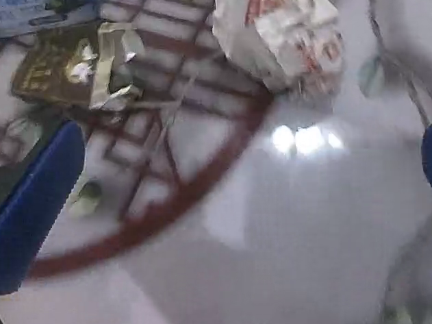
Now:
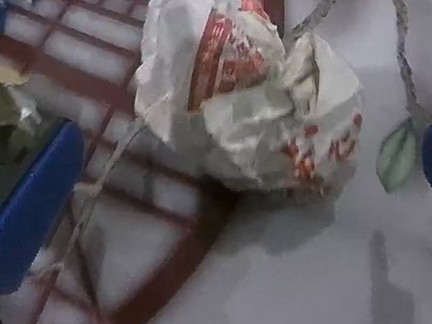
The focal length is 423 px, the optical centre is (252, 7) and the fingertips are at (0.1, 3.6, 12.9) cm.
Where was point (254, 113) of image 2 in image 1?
[281, 22]
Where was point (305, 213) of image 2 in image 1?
[314, 108]
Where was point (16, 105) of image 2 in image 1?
[125, 51]
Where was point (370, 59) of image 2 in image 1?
[351, 20]
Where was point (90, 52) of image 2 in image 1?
[165, 24]
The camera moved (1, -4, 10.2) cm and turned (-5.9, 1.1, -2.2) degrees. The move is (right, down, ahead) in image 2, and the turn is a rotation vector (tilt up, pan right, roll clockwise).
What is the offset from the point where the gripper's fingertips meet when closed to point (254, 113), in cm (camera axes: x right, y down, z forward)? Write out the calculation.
Match in image 1: (281, 22)
Lens distortion: small
Without the rotation = (281, 22) rotated by (5.9, -1.1, 2.2) degrees = (273, -21)
Shift in y = -21 - 113 = -134 px
Pixels from centre = -21 - 7 = -28 px
Depth = (focal length × move down - pixels from centre × move ahead) / shift = (423 × (-4) - (-28) × 10.2) / (-134) = (-1692 - (-285.6)) / (-134) = -1406.4 / (-134) = 10.5 cm
Right of the camera = (x - centre x) × depth / focal length = (254 - 252) × 10.5 / 423 = 0.0 cm
Down from the camera = (y - centre y) × depth / focal length = (113 - 7) × 10.5 / 423 = 2.6 cm
From the fingertips = (right, down, depth) - fingertips = (0.0, 2.6, 10.5) - (0.1, 3.6, 12.9) = (-0.1, -1.0, -2.4) cm
Is that point where the fingertips would close? maybe
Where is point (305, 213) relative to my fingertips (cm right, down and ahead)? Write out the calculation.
Match in image 1: (314, 108)
Lens distortion: too large to triangulate
Depth ≈ 14.3 cm
Right of the camera ≈ 2.0 cm
Down from the camera ≈ 7.7 cm
From the fingertips = (right, down, depth) - fingertips = (2.0, 7.7, 14.3) - (0.1, 3.6, 12.9) = (1.9, 4.1, 1.4) cm
Is that point where the fingertips would close? no
